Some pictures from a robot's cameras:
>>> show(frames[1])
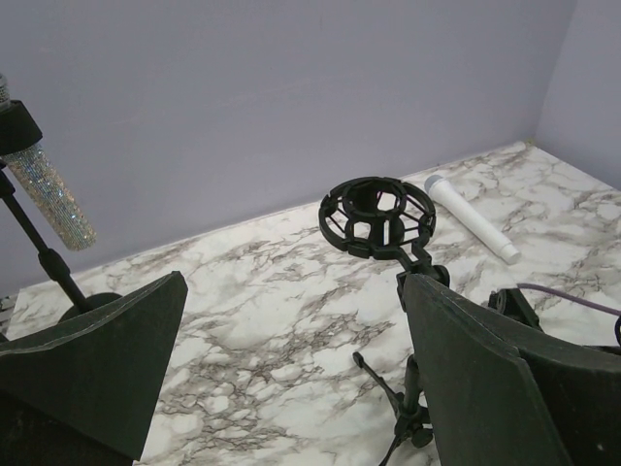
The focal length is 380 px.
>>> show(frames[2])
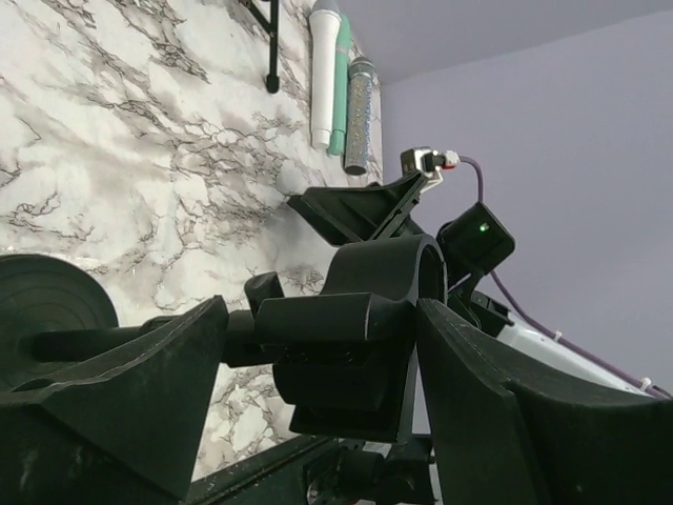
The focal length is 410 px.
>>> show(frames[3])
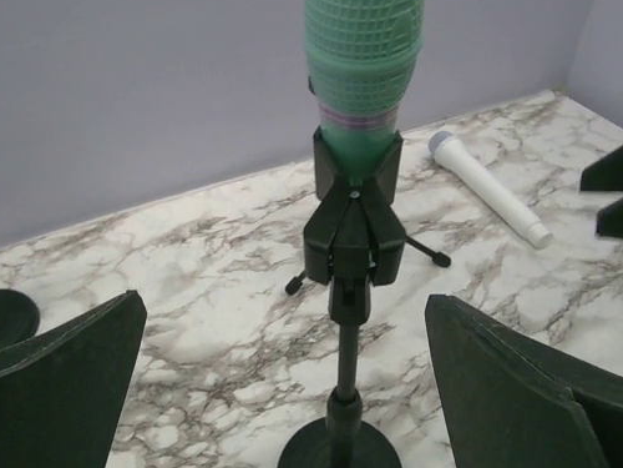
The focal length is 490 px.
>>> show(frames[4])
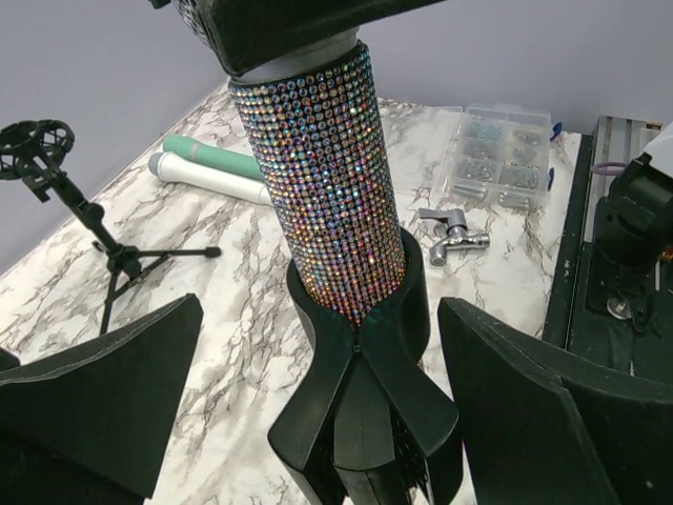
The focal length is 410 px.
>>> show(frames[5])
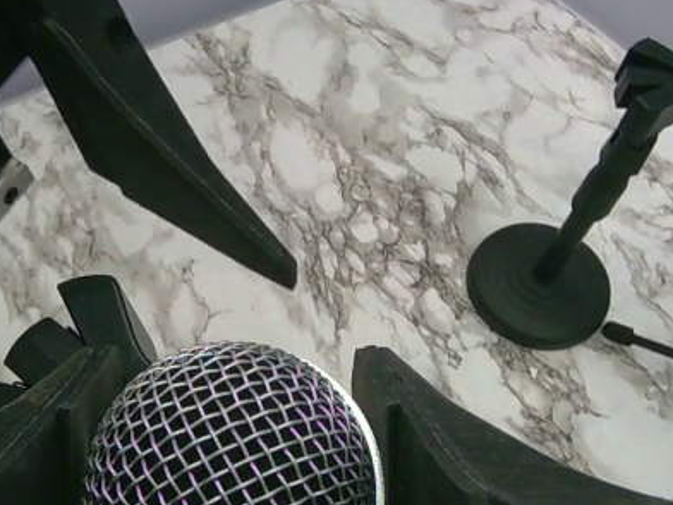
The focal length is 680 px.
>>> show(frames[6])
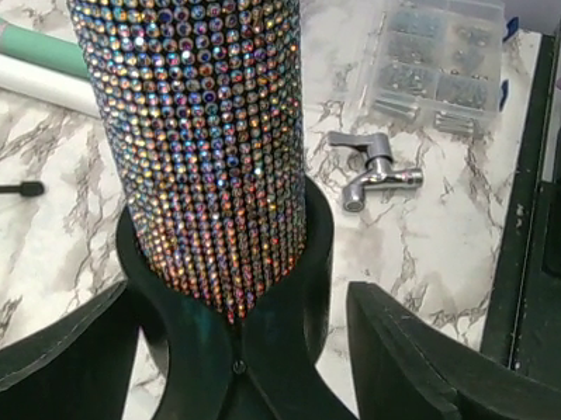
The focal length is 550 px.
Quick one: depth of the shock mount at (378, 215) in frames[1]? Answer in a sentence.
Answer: It's 0.291 m away.
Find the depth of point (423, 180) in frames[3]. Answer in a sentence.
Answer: It's roughly 0.721 m from the lens.
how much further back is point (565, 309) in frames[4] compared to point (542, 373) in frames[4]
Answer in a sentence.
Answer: Point (565, 309) in frames[4] is 0.406 m farther back.
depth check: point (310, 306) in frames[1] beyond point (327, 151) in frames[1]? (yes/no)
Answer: no
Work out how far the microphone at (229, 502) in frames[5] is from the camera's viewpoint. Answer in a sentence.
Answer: Its depth is about 0.092 m.
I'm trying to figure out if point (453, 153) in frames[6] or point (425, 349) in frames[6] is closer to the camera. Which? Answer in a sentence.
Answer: Point (425, 349) in frames[6] sits closer.
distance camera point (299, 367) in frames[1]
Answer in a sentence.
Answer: It's roughly 0.500 m from the lens.
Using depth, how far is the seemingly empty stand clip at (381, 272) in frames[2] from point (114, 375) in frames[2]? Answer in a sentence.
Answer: That's roughly 0.099 m.
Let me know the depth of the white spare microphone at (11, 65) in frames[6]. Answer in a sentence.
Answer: The depth is 0.587 m.
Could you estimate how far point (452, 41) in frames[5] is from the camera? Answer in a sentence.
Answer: It's roughly 0.705 m from the lens.
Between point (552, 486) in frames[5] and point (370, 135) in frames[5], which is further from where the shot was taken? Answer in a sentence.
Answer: Point (370, 135) in frames[5] is further away.
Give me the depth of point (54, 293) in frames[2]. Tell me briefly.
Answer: About 0.250 m from the camera.
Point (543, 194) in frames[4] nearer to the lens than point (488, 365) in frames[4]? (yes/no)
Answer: no
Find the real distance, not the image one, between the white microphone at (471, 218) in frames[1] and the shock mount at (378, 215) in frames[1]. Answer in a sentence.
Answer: They're about 0.434 m apart.
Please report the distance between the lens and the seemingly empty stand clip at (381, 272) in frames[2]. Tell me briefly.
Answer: Around 0.157 m.
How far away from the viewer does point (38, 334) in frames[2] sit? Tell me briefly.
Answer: Maybe 0.235 m.
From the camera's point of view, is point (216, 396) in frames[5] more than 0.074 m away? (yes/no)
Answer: yes
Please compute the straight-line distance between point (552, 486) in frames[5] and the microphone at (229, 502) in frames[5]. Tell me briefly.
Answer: Best guess: 0.044 m.
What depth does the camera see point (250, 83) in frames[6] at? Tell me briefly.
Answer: 0.093 m, roughly.
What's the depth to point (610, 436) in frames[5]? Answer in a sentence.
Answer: I'd estimate 0.494 m.
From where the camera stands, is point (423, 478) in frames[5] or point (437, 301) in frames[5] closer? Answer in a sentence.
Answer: Pretty sure it's point (423, 478) in frames[5].
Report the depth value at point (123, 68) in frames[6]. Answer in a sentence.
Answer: The camera is 0.089 m from point (123, 68) in frames[6].
